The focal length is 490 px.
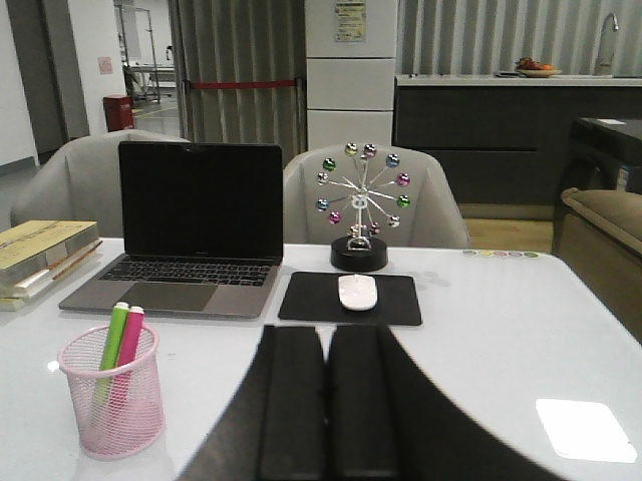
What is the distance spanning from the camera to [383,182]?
3.624 ft

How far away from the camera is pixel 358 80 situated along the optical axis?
325.3 centimetres

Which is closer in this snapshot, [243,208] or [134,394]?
[134,394]

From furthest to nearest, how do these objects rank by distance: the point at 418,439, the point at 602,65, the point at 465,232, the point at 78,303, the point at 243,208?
the point at 602,65 > the point at 465,232 > the point at 243,208 > the point at 78,303 > the point at 418,439

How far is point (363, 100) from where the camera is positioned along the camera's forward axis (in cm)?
329.2

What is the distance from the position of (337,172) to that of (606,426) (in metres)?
0.746

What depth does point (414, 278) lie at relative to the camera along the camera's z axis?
848 millimetres

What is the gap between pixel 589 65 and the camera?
3.690 metres

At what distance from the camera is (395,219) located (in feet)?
2.851

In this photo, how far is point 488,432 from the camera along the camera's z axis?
77 mm

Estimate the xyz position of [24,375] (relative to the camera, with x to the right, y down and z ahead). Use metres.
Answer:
(-0.351, 0.175, 0.597)

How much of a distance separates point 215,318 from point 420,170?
594 millimetres

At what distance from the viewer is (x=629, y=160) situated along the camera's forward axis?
67.18 inches

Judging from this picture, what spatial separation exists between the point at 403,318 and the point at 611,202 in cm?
112.3

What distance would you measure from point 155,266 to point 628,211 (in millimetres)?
1294

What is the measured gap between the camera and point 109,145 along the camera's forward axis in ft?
4.240

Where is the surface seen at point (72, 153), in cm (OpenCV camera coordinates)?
(-62.9, -19.3, 127.6)

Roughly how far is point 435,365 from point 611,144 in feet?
5.368

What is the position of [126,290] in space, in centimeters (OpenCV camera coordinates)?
(-30.1, 9.6, 78.2)

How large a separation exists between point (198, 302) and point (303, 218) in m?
0.431

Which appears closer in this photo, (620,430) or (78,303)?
(620,430)

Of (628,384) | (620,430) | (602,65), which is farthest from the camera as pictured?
(602,65)
